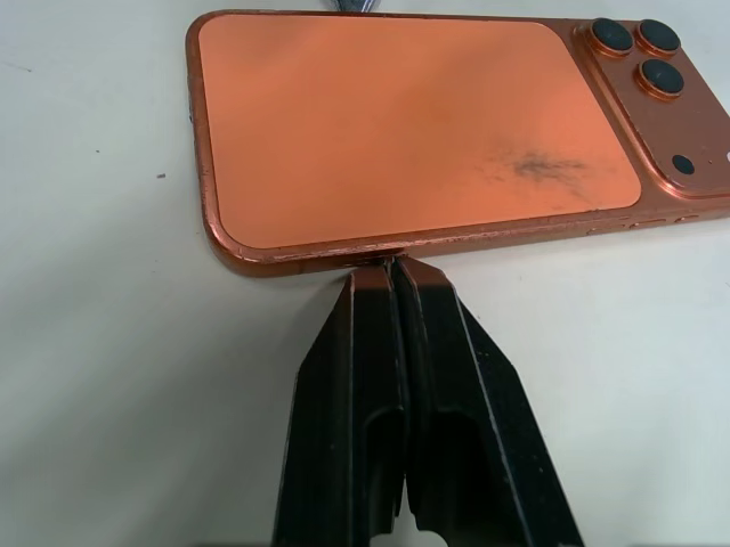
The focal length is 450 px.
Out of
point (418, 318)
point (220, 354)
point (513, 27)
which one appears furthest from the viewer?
point (513, 27)

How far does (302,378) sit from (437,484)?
0.078 feet

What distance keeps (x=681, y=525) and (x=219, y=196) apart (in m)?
0.121

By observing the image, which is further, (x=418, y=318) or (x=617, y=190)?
(x=617, y=190)

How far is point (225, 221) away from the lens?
0.299 feet

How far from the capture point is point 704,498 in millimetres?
96

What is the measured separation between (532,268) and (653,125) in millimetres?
60

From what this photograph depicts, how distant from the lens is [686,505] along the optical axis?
0.095m

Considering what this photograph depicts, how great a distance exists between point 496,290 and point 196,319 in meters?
0.071

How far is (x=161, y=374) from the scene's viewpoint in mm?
90

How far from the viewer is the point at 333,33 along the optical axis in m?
0.118

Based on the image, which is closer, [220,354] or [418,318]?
[418,318]

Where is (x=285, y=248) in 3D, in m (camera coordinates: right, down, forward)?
(-0.015, -0.004, 0.092)

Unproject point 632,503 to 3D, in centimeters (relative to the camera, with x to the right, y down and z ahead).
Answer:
(5.9, 5.1, 9.3)

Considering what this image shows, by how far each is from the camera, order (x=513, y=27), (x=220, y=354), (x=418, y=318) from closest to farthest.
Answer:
1. (x=418, y=318)
2. (x=220, y=354)
3. (x=513, y=27)

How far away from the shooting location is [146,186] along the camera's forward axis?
106 millimetres

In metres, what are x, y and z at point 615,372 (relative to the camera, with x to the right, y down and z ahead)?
(0.063, 0.026, 0.108)

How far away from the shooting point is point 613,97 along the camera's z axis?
0.132m

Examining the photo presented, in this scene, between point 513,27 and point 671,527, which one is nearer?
point 671,527

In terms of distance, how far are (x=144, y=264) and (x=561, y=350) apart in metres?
0.101

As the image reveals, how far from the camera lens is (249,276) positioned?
9.7 centimetres

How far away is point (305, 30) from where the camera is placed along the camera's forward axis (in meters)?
0.117
